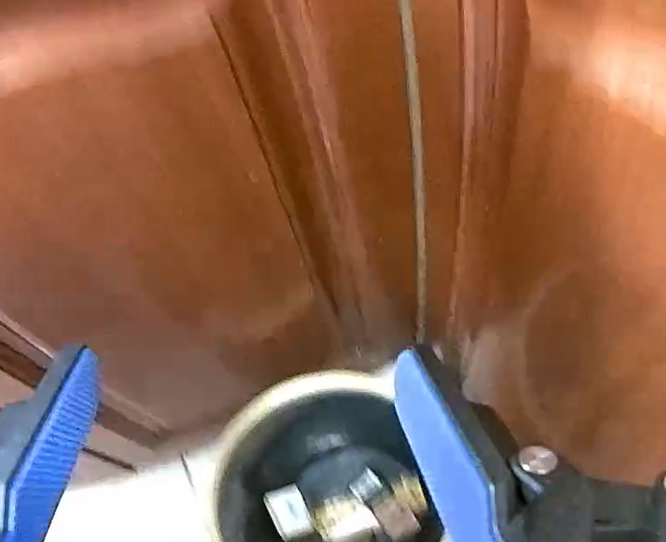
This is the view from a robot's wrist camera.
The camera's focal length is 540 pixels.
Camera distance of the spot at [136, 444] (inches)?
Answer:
23 inches
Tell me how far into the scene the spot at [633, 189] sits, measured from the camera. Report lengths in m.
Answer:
0.14 metres
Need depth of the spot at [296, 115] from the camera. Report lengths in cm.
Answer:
27 centimetres
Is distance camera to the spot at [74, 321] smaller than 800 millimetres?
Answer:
yes
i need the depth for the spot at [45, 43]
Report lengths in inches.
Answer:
7 inches
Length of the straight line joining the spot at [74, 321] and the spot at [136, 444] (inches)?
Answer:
12 inches
